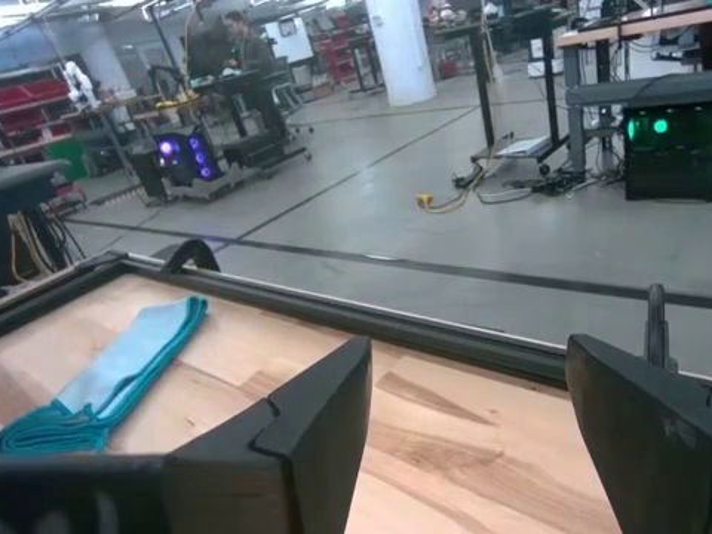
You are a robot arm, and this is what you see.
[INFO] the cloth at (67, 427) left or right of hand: left
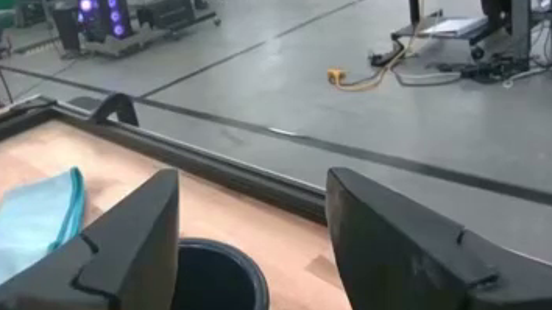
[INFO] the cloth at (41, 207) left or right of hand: left
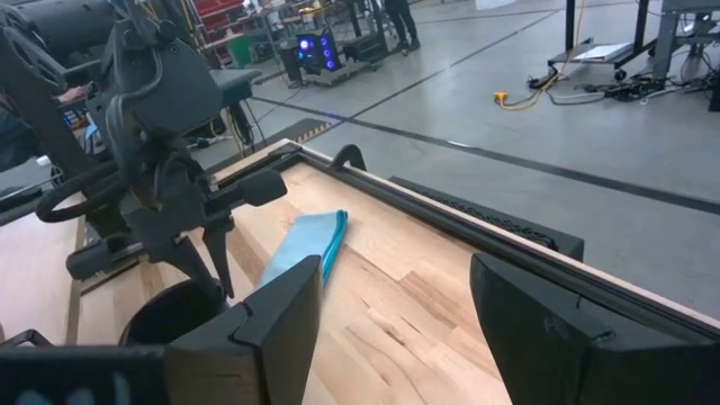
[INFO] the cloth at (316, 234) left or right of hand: left
